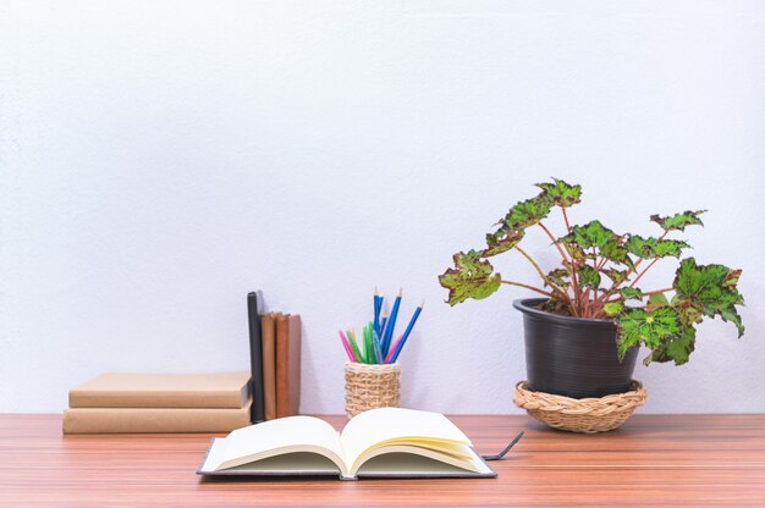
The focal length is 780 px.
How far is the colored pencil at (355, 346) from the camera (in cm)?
124.2
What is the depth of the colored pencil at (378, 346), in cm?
123.8
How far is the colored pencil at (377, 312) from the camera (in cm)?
127.0
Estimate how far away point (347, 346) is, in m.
1.249
